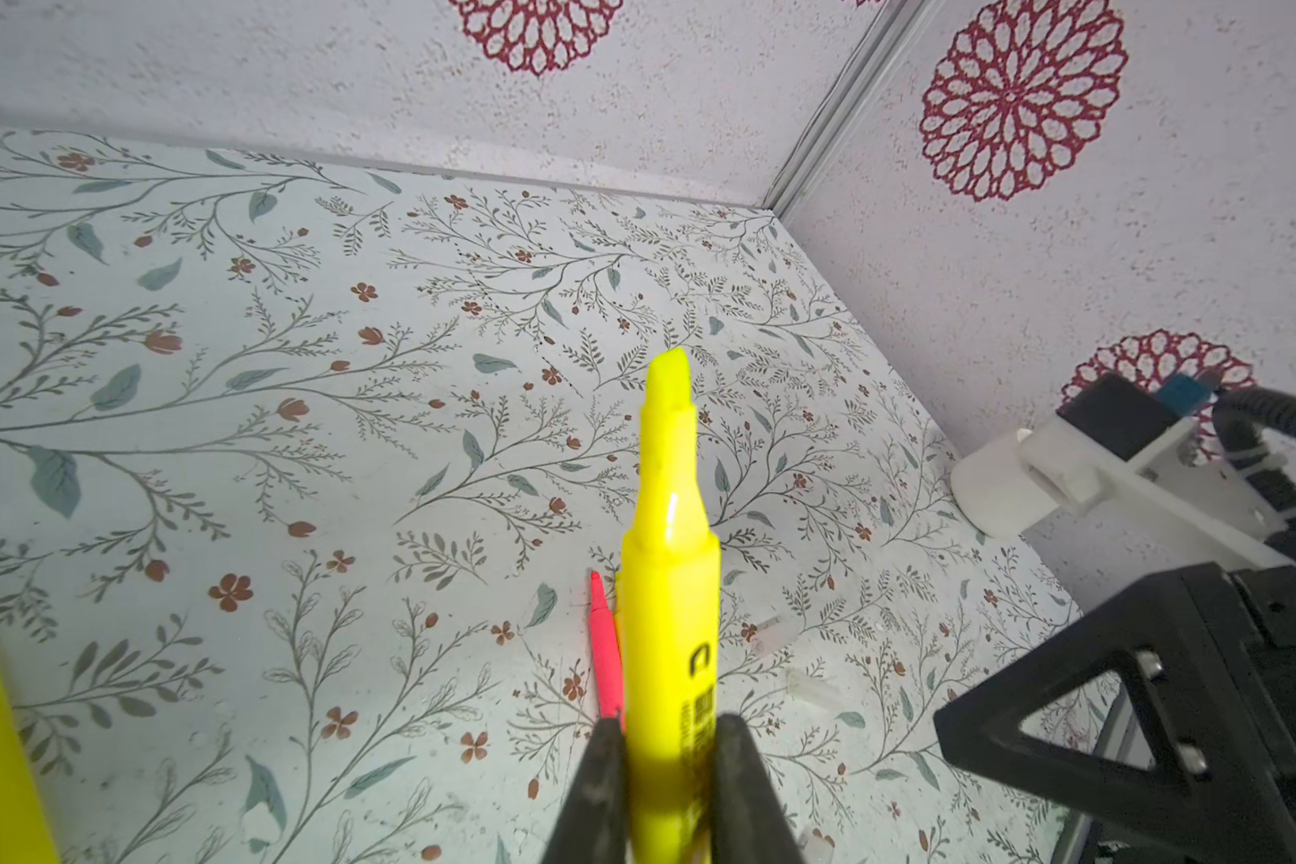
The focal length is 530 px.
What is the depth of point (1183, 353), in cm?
55.1
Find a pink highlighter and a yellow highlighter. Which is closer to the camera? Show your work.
Pink highlighter: at (600, 620), depth ≈ 32.3 cm
Yellow highlighter: at (668, 568), depth ≈ 7.4 cm
Compare the depths: 7.4 < 32.3
Answer: yellow highlighter
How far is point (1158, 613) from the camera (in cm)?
14.2
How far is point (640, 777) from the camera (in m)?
0.080
